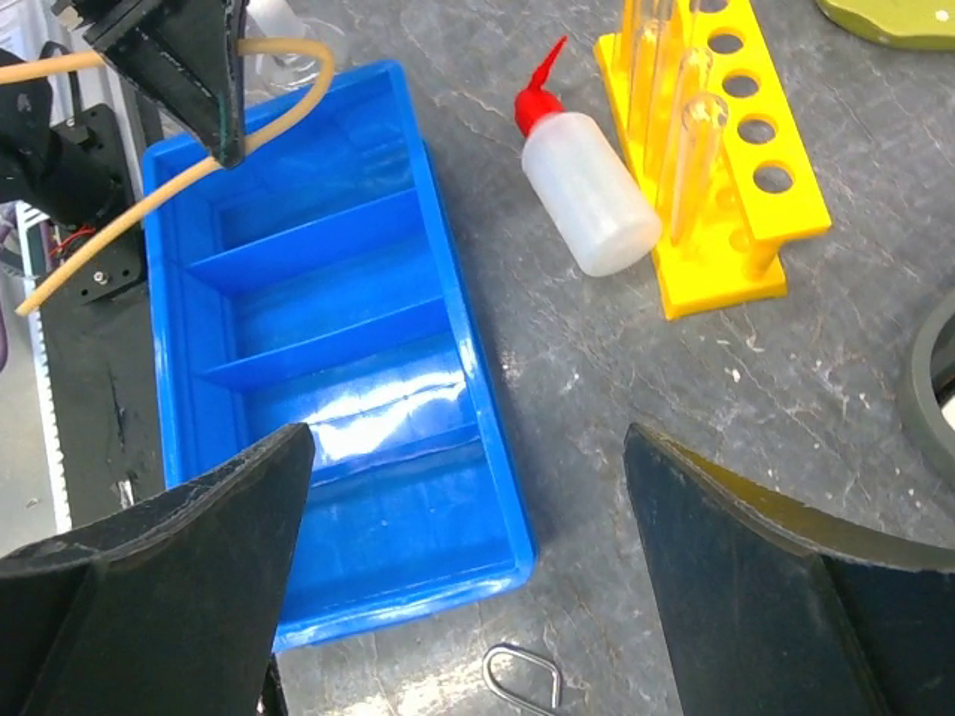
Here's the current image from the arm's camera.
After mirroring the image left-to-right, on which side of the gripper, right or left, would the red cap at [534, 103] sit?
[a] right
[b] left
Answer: [b]
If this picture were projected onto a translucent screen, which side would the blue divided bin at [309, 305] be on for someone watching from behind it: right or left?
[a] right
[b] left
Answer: [a]
